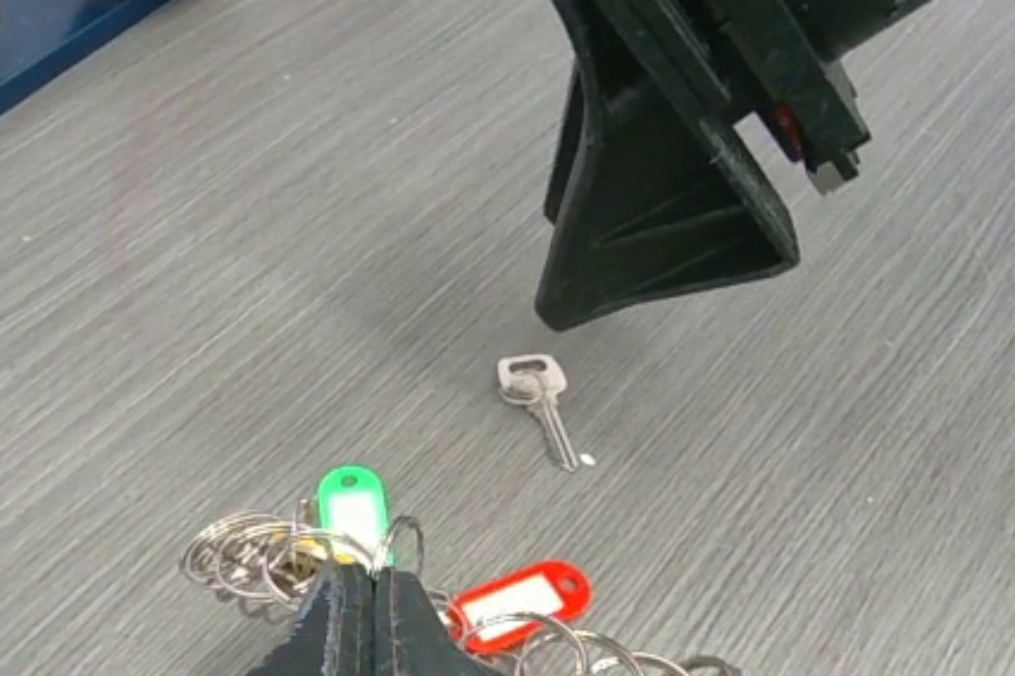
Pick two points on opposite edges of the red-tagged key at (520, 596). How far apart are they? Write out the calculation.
Physical span ≈ 2.1 cm
Edge pixels: (511, 573), (535, 633)
Span in the image = √((535 − 511)² + (633 − 573)²) = 65 px
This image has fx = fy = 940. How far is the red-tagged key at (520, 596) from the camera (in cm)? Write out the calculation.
Depth = focal length × physical span ÷ span in the image = 940 × 2.1 ÷ 65 = 30.4 cm
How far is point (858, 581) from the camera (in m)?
0.298
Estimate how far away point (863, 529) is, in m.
0.309
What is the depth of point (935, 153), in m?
0.419
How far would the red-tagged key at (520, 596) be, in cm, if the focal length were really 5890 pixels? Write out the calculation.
Depth = focal length × physical span ÷ span in the image = 5890 × 2.1 ÷ 65 = 190.3 cm
